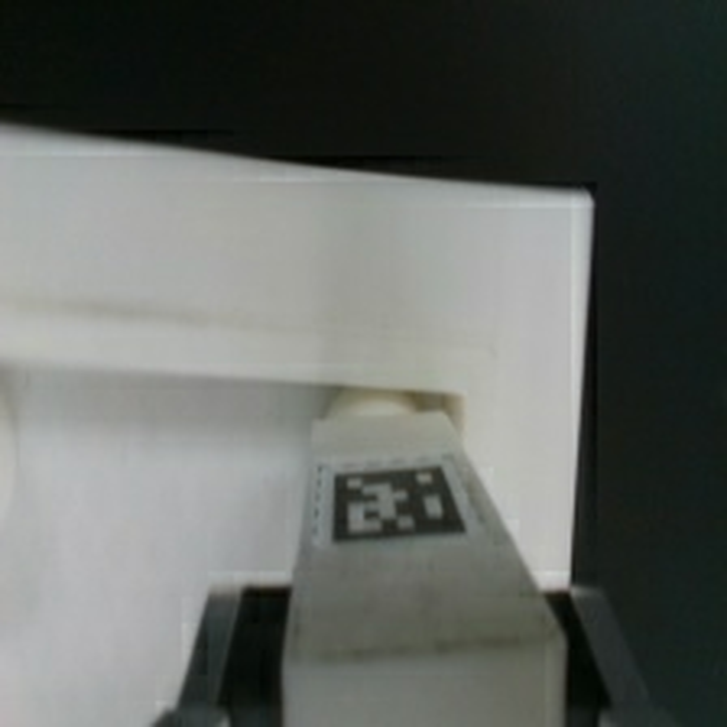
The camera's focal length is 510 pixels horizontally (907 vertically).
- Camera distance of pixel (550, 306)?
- 11.8 centimetres
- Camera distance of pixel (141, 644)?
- 15.0 centimetres
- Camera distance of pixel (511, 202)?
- 11.6 centimetres
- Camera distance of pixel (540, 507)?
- 12.3 centimetres
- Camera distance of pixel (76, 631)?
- 14.9 centimetres
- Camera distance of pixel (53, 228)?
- 11.6 centimetres
